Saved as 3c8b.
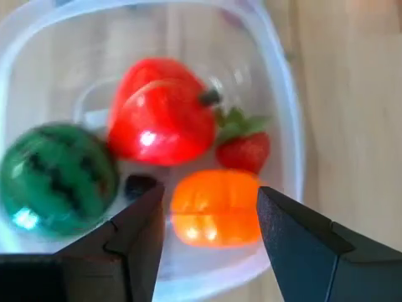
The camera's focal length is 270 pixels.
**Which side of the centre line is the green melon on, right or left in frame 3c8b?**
left

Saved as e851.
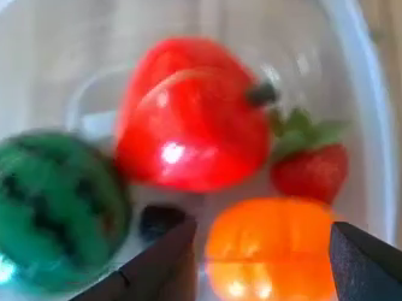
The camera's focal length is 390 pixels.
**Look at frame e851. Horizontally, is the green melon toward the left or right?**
left

